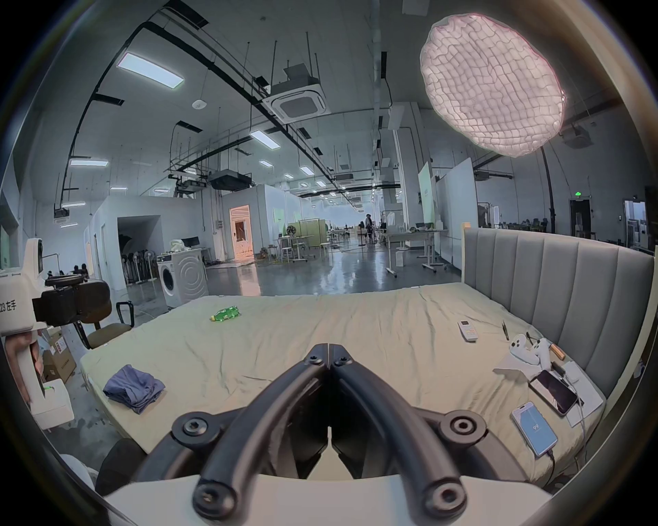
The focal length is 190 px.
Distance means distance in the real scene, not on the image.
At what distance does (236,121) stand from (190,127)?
70.02 inches

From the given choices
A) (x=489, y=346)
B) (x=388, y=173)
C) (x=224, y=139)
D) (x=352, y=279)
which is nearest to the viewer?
(x=489, y=346)

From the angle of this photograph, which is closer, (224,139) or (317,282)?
(317,282)

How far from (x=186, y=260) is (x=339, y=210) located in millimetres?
6076

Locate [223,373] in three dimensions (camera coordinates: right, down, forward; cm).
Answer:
(-33.5, 35.1, 49.7)

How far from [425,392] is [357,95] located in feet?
22.61

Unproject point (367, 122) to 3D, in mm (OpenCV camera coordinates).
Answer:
(1431, -5266, 5938)

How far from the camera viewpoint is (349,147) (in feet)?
24.73

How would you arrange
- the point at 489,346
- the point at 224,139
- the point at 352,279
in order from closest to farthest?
the point at 489,346 < the point at 352,279 < the point at 224,139

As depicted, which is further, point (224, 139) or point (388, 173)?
point (388, 173)

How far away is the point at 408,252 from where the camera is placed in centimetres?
530.5

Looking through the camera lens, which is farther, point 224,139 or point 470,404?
point 224,139

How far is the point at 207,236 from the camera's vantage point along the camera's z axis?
693.8 cm

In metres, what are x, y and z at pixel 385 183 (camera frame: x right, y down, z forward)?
(2.296, -3.266, 7.326)

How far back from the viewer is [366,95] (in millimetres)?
4494

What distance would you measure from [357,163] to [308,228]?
376.7 cm

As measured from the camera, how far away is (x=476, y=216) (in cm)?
212.6

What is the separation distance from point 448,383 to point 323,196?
7.79m

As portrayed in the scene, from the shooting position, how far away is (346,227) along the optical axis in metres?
7.47

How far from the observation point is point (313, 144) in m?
7.42

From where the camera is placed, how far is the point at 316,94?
2.48 m

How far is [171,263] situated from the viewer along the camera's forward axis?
84.16 inches

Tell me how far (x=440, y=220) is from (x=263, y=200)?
6.26m
